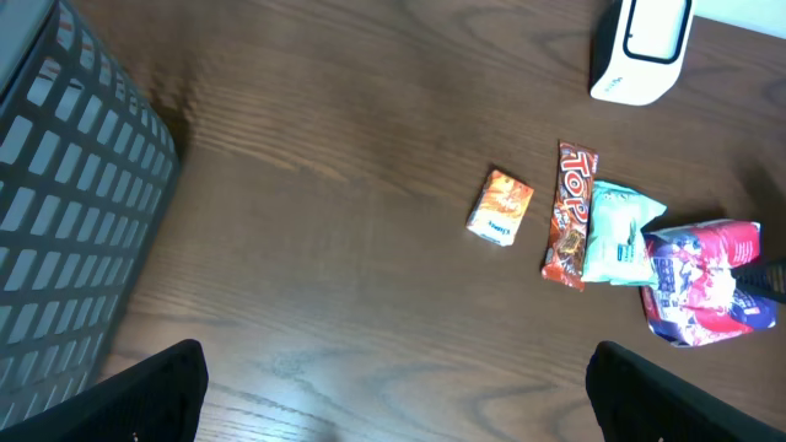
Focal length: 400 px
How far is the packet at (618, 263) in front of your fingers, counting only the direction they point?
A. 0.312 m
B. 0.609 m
A
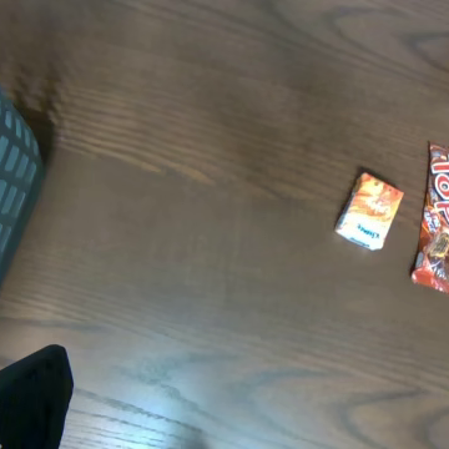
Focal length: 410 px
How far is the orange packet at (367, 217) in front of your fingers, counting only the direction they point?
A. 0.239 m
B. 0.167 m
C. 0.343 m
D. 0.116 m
C
